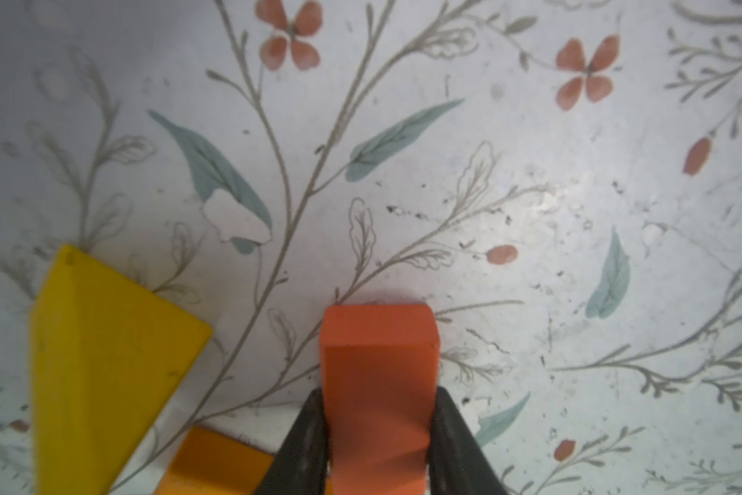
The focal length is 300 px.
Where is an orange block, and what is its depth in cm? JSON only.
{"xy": [378, 344], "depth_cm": 7.3}
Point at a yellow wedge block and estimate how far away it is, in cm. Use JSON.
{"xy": [118, 344], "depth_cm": 6.7}
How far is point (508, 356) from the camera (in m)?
0.094
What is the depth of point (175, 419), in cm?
10.0
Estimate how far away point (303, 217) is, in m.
0.075
